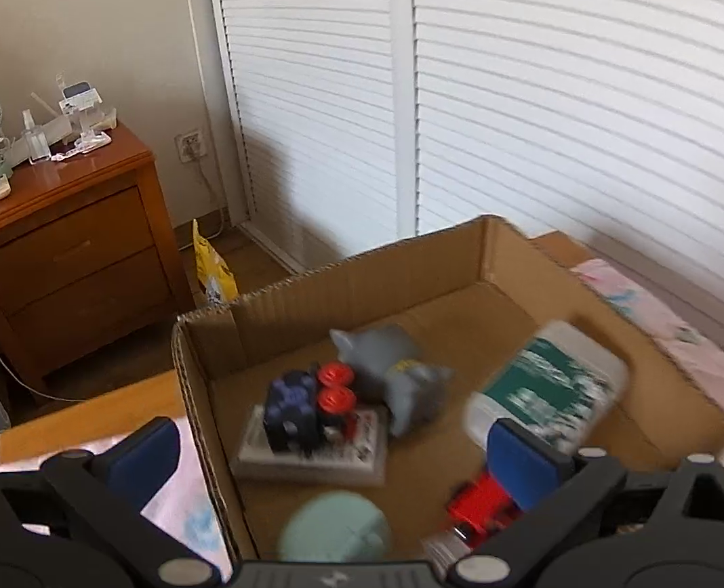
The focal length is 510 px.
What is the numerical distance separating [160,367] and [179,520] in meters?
0.903

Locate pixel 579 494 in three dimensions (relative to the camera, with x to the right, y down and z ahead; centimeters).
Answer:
(3.9, 3.6, 8.0)

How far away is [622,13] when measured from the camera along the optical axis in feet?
1.313

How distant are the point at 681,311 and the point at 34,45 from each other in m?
1.400

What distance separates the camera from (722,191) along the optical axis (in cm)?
39.9

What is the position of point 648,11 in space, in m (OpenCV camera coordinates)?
(0.283, -0.274, 0.377)

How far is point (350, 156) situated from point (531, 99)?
1.554ft

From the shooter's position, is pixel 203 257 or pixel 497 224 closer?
pixel 497 224

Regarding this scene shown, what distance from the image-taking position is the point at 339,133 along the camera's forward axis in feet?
3.173

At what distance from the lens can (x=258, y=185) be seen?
4.677 feet

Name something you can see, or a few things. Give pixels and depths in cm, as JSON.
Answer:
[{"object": "box", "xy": [483, 249], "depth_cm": 39.9}, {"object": "train", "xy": [480, 505], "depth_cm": 21.2}]

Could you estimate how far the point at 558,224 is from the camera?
60.5 cm

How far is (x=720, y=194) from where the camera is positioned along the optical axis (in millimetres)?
404

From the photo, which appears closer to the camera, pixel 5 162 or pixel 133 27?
pixel 5 162

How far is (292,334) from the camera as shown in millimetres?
354

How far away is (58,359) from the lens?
993 millimetres

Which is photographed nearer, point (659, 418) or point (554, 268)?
point (659, 418)

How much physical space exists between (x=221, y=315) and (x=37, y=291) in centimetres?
81.2
